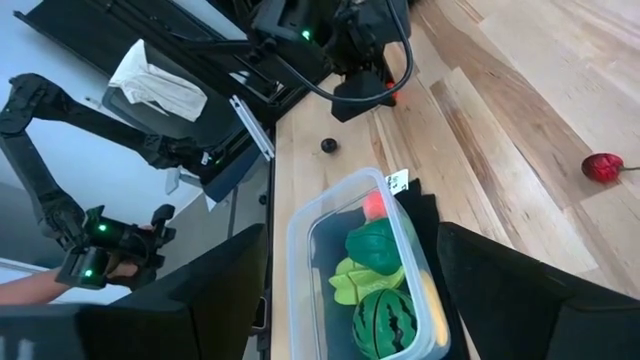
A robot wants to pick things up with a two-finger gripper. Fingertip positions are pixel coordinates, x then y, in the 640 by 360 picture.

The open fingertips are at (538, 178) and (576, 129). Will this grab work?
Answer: No

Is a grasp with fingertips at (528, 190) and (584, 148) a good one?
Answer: No

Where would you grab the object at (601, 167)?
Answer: [[596, 149], [609, 194]]

